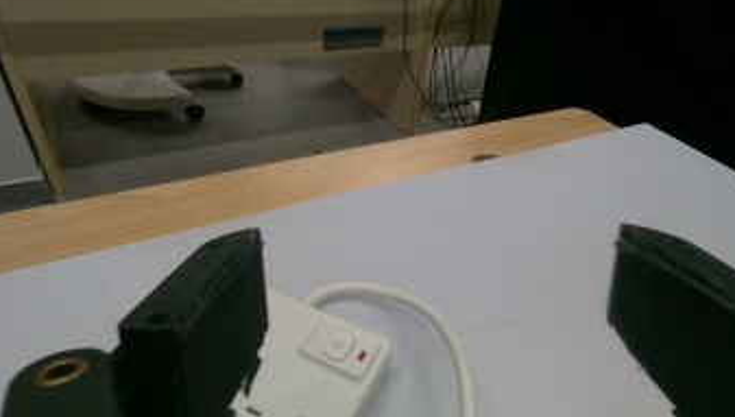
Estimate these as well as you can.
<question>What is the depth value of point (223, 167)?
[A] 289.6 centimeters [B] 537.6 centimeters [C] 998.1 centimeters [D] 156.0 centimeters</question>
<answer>[D]</answer>
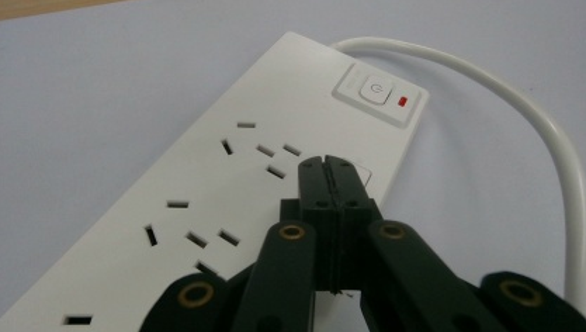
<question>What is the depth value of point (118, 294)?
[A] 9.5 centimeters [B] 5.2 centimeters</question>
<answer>[A]</answer>
